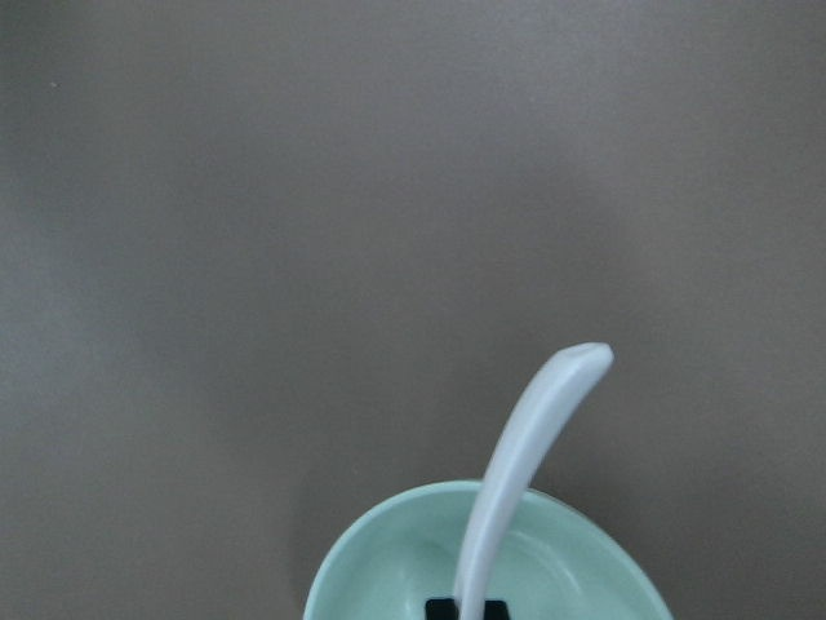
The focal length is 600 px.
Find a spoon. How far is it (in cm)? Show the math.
Position in the image: (569, 375)
Endpoints: (454, 597), (583, 344)
Span in pixels = sqrt((583 - 454)**2 + (597 - 344)**2) = 284 px
Physical span ~ 11.0 cm
Depth = focal length * physical span / span in pixels = 600 * 11.0 / 284 = 23.2 cm
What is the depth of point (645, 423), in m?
0.242
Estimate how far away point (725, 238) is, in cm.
23.6
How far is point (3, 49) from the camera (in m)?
0.350
